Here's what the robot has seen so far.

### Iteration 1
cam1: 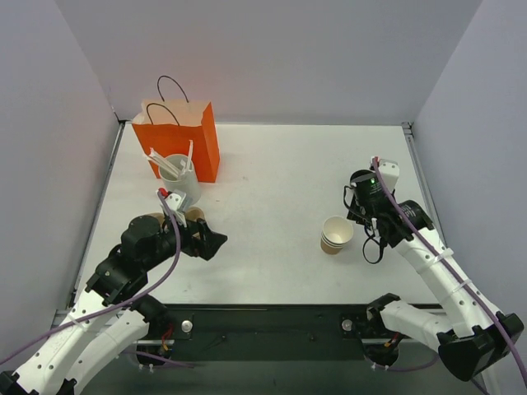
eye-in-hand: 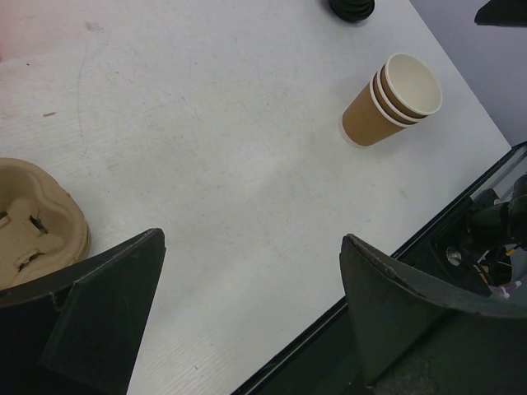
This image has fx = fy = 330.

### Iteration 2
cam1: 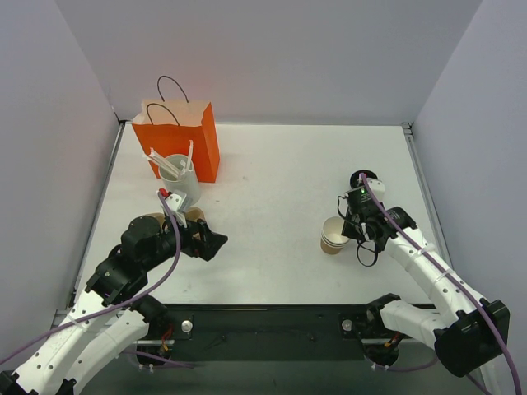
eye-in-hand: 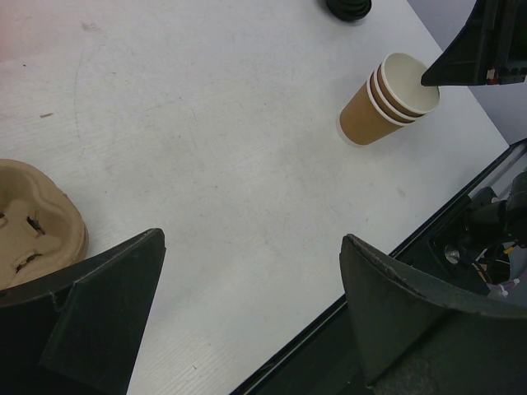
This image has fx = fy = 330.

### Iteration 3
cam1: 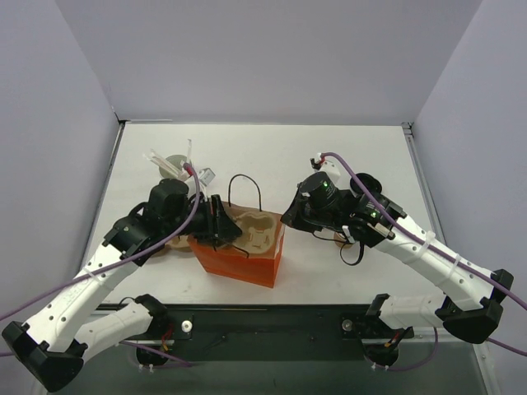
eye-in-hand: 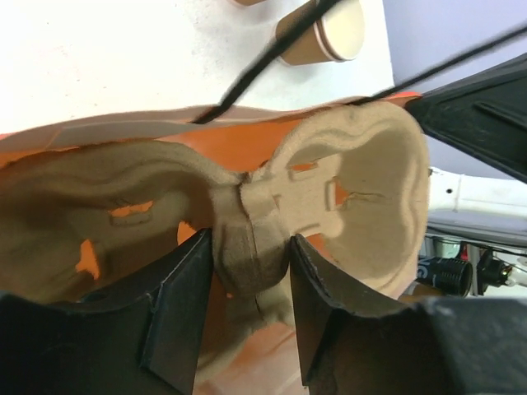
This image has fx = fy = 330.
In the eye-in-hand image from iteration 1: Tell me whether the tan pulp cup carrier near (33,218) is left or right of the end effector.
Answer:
left
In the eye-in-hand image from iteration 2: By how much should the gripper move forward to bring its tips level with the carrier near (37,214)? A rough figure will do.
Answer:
7 cm
